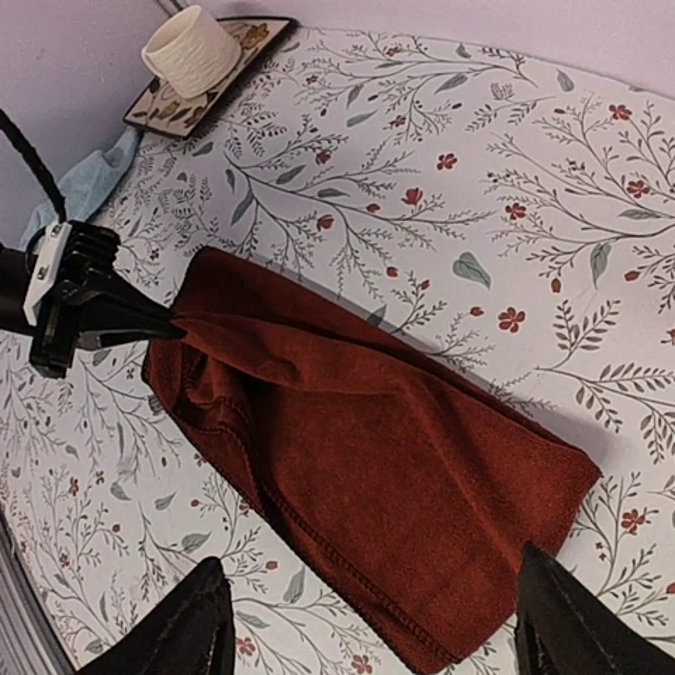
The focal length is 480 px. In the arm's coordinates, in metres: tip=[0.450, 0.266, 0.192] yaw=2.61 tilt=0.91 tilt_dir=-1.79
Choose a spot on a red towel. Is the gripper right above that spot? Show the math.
Red towel: at (391, 471)
Where the gripper would land: (489, 542)
Offset right in the image ≈ -0.057 m
Offset up in the image ≈ 0.045 m
Image right, in the arm's axes = (cos(yaw), sin(yaw)) = (cos(2.61), sin(2.61)) = (-0.862, 0.507)
Image up, in the arm's axes = (-sin(yaw), cos(yaw)) = (-0.507, -0.862)
Move = offset right × image right + offset up × image up = -0.057 × (-0.862, 0.507) + 0.045 × (-0.507, -0.862) = (0.026, -0.068) m
Target = tip + move = (0.450, 0.266) + (0.026, -0.068) = (0.476, 0.198) m
Distance to move = √(0.026² + (-0.068)²) = 0.073 m
Lined up (within 0.02 m)? 0.073 ≥ 0.02, so no
